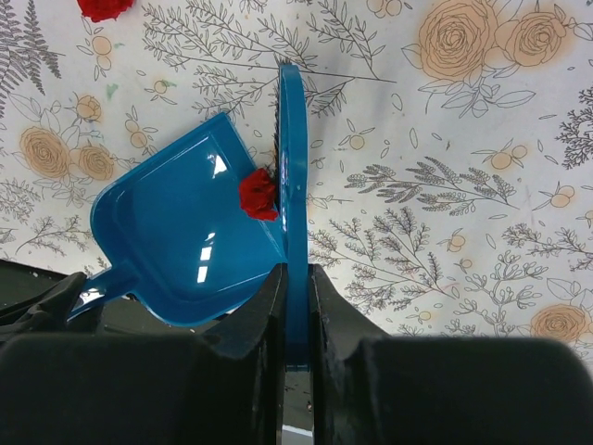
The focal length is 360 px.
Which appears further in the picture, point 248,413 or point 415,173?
point 415,173

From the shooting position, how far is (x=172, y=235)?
0.269 metres

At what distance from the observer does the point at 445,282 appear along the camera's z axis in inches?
10.55

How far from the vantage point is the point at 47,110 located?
0.254 metres

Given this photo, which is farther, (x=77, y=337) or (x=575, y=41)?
(x=575, y=41)

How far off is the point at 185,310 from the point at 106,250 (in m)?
0.073

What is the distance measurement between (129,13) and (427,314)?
29.1 centimetres

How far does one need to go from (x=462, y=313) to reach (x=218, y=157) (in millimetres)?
217

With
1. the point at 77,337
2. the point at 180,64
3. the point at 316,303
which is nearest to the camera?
the point at 77,337

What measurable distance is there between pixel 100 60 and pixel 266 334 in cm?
23.5

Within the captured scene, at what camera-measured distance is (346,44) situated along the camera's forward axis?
20.6 centimetres

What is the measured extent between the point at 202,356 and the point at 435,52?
0.217 meters

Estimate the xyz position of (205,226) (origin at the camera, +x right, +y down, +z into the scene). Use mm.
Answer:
(-70, 0, 267)

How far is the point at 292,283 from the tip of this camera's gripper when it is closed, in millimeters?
23

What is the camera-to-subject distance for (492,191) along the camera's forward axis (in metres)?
0.232

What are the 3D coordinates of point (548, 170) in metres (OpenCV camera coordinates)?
(0.152, -0.035, 0.221)

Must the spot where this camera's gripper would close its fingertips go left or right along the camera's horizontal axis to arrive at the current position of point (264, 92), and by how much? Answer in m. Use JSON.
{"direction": "left", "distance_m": 0.020}

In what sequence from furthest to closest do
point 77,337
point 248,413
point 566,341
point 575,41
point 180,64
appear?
point 566,341 → point 180,64 → point 575,41 → point 248,413 → point 77,337

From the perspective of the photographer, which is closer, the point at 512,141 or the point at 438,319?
the point at 512,141

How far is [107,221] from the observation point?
248 millimetres

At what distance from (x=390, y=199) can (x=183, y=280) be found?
0.546ft

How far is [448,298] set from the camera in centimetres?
27.4

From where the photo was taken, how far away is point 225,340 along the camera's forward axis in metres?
0.074

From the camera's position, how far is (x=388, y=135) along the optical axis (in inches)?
8.91

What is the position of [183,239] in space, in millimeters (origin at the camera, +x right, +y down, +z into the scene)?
(-87, 10, 271)

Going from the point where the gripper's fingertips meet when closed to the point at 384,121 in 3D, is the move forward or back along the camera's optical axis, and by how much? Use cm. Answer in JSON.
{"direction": "forward", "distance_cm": 7.4}

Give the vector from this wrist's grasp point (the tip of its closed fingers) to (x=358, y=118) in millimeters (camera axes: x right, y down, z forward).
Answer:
(38, -86, 75)
